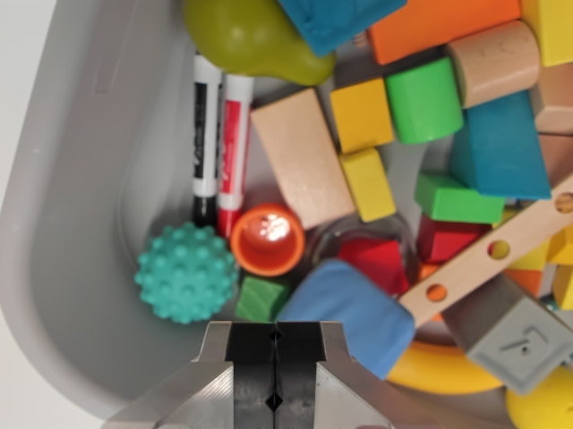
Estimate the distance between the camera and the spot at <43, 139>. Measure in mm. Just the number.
208
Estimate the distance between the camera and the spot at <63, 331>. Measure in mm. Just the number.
256
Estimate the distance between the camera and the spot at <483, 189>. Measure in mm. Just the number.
283
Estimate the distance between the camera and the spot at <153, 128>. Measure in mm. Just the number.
316
